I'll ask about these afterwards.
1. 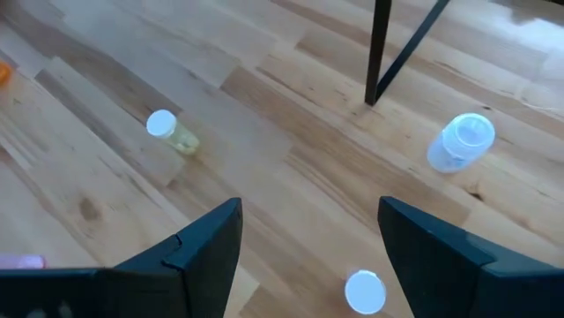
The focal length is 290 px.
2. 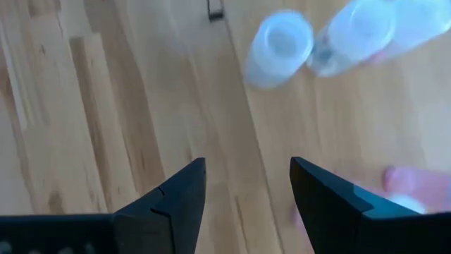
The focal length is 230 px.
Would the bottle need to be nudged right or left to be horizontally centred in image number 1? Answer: left
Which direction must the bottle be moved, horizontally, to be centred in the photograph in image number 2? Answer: left
